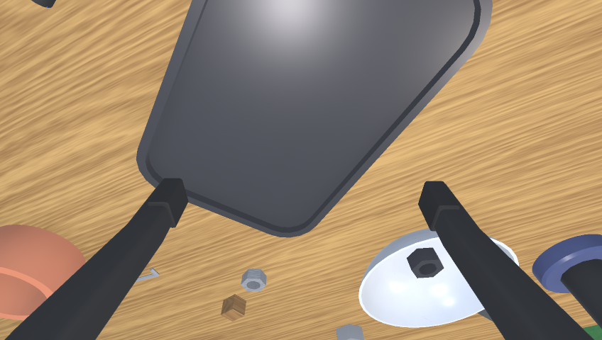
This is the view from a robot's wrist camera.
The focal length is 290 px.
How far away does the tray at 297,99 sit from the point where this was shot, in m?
0.227 m

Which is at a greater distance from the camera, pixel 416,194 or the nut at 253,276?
the nut at 253,276

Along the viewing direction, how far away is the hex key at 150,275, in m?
0.347 m

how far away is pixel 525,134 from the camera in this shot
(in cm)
25.6 cm

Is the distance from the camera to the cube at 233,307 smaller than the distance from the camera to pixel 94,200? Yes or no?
no

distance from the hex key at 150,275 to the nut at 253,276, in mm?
124 mm

